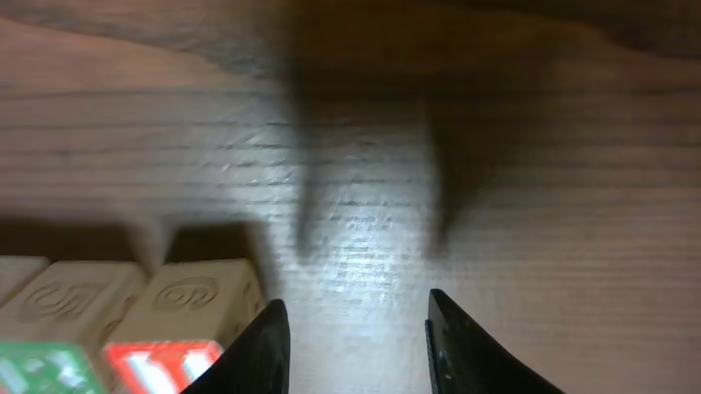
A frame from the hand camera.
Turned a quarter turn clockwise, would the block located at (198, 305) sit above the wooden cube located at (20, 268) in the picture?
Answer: no
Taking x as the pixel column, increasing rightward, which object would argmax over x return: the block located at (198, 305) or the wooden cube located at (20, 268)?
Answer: the block
